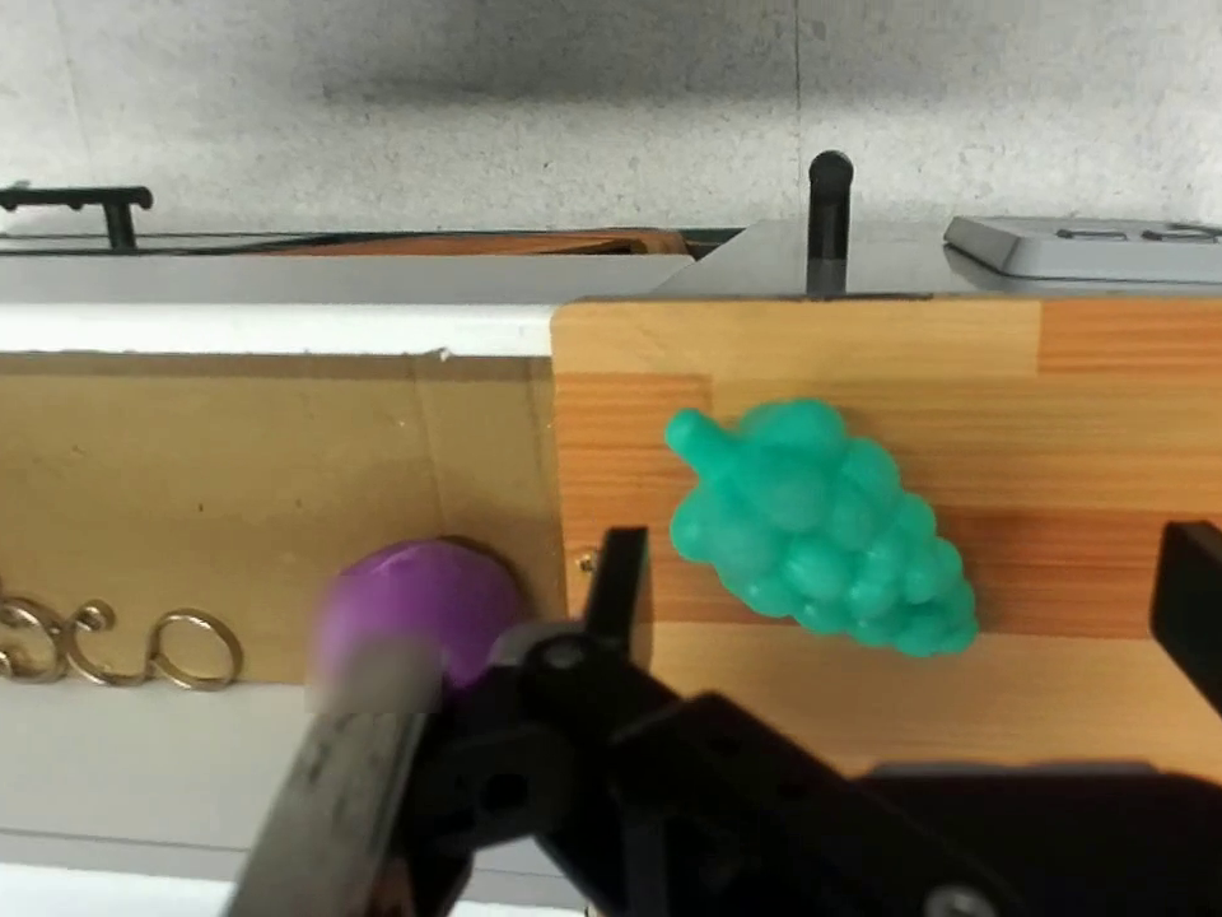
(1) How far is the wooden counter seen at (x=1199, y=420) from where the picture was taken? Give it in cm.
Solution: Approximately 20.2 cm.
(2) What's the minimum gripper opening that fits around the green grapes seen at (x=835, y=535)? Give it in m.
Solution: Something like 0.042 m.
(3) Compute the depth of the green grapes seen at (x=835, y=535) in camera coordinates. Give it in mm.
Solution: Looks like 180 mm.
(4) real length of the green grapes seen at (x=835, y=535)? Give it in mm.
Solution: Maybe 82 mm.
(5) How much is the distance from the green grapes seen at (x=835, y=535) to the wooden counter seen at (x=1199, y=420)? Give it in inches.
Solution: ~3.4 in
